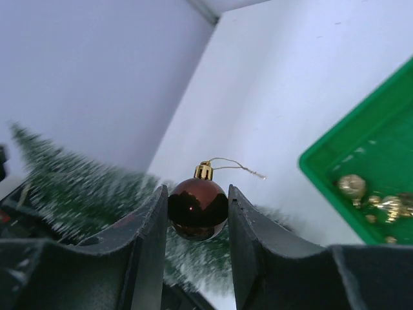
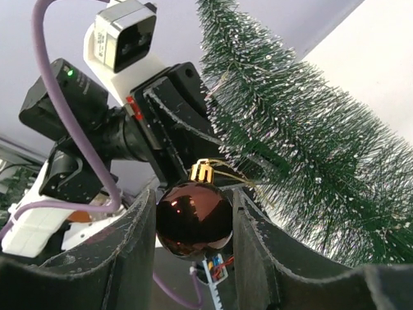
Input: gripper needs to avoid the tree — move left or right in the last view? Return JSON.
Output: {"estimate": "left"}
